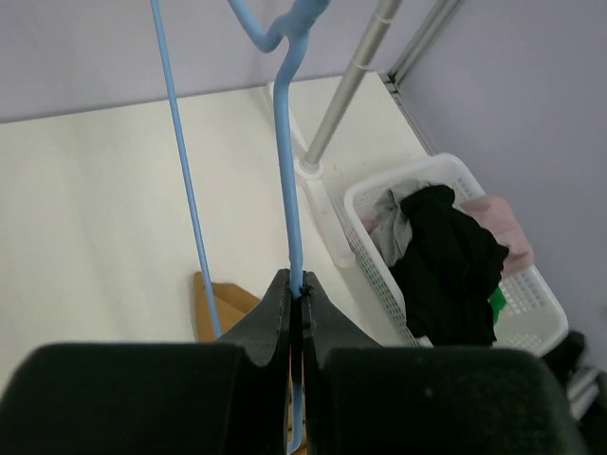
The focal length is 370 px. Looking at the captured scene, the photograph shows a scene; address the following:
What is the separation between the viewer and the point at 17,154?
518mm

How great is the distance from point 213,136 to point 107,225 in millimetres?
229

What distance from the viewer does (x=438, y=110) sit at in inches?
32.75

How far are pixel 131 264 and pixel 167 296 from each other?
0.217ft

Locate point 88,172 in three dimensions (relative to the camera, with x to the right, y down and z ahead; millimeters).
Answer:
(-319, -87, 541)

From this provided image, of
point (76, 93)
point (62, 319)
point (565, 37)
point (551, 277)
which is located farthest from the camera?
point (551, 277)

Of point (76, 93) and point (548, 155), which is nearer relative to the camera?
point (76, 93)

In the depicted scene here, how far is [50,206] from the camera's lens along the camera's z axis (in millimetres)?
505

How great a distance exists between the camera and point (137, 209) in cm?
54.2

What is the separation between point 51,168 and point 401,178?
1.733ft

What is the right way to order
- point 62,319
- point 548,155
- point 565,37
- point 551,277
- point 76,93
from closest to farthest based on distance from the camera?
point 62,319, point 76,93, point 565,37, point 548,155, point 551,277

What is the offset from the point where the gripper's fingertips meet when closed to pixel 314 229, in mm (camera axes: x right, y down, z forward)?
(18, -21, 474)

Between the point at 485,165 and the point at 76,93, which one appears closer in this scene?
the point at 76,93

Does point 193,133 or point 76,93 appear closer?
point 76,93

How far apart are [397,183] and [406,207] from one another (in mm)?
57

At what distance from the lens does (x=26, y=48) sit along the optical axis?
452mm

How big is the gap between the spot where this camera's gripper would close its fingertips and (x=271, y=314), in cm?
5.4

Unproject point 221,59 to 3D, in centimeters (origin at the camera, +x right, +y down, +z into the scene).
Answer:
(-13.9, -28.5, 61.0)

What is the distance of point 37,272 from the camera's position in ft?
1.533

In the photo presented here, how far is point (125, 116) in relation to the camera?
0.596m

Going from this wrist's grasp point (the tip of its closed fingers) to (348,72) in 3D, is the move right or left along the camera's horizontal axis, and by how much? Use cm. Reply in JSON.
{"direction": "right", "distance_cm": 5.6}

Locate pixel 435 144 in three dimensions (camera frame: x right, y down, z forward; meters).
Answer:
(0.306, -0.202, 0.861)

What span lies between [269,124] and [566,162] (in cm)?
52.9

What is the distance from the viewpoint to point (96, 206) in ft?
1.720

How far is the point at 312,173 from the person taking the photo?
0.640 meters

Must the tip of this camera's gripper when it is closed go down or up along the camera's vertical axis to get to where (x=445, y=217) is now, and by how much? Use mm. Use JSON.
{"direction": "up", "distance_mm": 38}

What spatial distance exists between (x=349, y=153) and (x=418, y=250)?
0.280m
